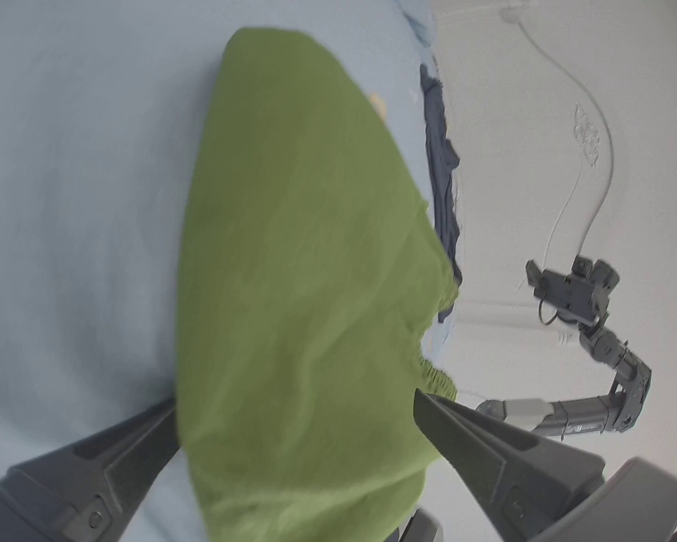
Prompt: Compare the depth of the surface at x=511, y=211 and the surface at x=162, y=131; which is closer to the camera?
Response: the surface at x=162, y=131

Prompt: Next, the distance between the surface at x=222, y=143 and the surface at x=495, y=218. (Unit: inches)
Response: approx. 37.1 inches

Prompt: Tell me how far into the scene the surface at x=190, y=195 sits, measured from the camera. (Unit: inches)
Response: approx. 2.8 inches

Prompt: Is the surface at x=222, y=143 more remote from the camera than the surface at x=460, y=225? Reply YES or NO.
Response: NO

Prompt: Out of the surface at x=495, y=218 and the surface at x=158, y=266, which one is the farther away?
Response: the surface at x=495, y=218

